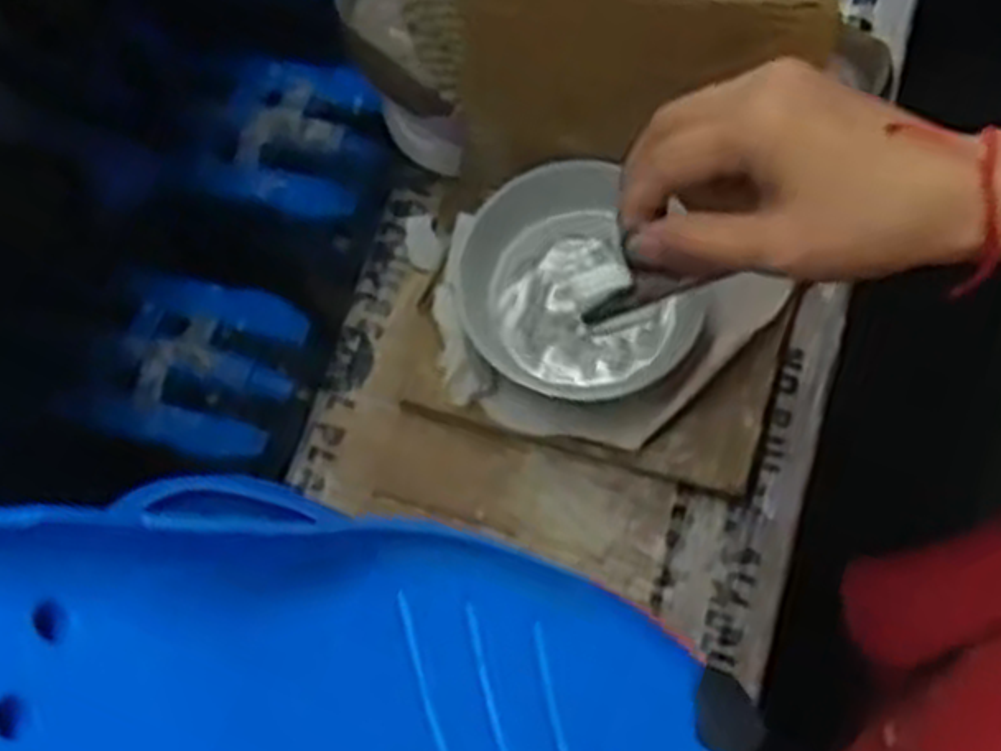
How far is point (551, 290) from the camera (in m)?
0.58
